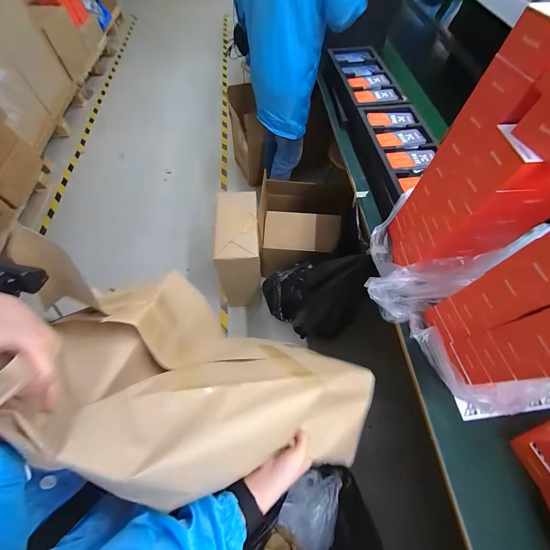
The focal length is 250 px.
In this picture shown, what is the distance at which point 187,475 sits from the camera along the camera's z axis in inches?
12.48

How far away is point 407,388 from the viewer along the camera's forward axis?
1.376 meters

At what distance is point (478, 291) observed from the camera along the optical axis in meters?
0.504

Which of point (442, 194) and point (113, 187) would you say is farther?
point (113, 187)

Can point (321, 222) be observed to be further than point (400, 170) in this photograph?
Yes

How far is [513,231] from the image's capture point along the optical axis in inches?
21.00

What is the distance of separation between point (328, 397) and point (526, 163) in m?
0.499

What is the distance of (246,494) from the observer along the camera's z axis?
37.1cm

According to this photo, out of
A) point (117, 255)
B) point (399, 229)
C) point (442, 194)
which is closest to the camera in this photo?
point (442, 194)

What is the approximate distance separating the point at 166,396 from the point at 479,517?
36.89 inches

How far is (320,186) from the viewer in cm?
135.8

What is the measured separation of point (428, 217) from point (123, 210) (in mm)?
2296

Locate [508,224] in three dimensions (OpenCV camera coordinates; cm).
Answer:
(47.1, -10.1, 50.8)

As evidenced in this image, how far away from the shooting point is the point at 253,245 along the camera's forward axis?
1.035 meters

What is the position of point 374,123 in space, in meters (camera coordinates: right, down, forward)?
(0.369, -0.561, 0.934)

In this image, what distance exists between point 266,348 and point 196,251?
5.795 feet

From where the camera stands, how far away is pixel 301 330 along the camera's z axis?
1268mm

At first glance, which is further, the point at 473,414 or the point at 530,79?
the point at 473,414

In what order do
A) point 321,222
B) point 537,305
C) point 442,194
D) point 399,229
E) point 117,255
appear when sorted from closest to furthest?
1. point 537,305
2. point 442,194
3. point 399,229
4. point 321,222
5. point 117,255

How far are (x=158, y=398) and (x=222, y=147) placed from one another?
86.81 inches

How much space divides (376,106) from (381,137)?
18.5 centimetres

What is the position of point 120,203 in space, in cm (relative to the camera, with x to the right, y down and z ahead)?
(-130.8, -60.9, 213.4)

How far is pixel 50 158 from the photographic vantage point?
1.882 metres
